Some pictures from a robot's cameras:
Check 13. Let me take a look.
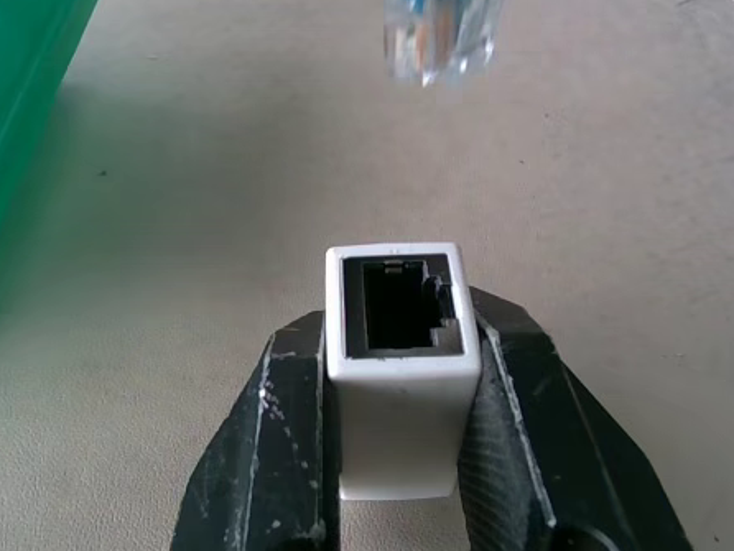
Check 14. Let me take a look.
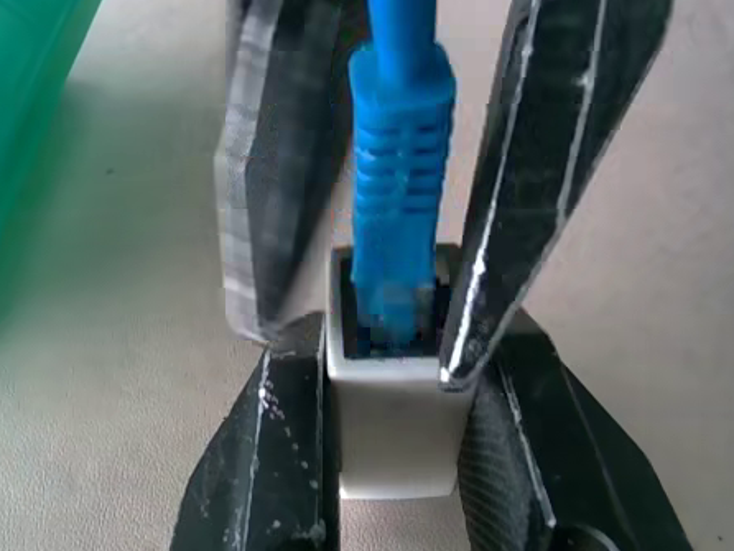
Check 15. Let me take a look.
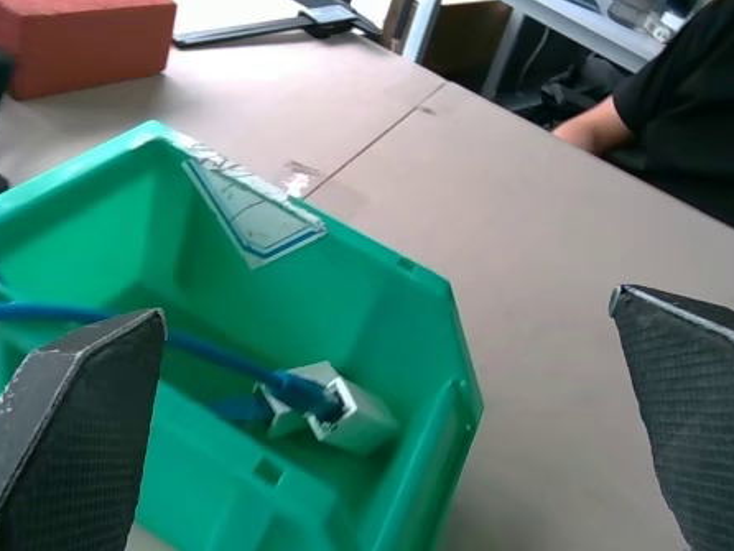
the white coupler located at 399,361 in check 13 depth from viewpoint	7.6 cm
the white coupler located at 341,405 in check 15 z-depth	26.6 cm
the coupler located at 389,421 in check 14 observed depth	7.8 cm
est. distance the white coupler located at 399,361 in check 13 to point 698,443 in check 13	5.6 cm
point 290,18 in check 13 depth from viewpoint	18.7 cm
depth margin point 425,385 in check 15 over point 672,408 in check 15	18.6 cm
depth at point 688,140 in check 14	14.4 cm
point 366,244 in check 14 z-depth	7.0 cm
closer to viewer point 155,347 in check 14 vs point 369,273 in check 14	point 369,273 in check 14
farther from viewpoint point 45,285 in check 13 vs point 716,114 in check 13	point 716,114 in check 13
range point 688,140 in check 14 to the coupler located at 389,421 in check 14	10.5 cm
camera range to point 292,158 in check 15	46.5 cm
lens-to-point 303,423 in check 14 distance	6.6 cm
